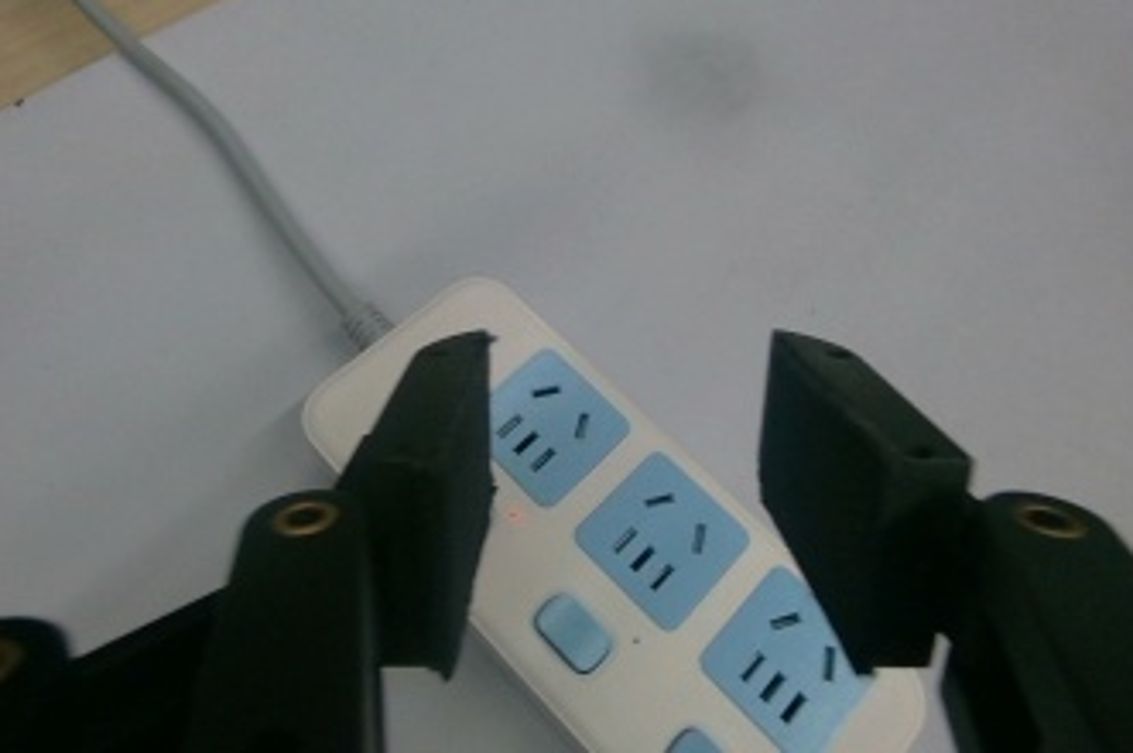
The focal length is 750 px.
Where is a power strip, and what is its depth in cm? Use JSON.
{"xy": [645, 607], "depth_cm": 18.1}
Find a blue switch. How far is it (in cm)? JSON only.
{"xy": [569, 624], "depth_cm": 17.6}
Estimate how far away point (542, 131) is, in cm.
28.4
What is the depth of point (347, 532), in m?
0.066
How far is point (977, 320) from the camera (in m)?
0.265
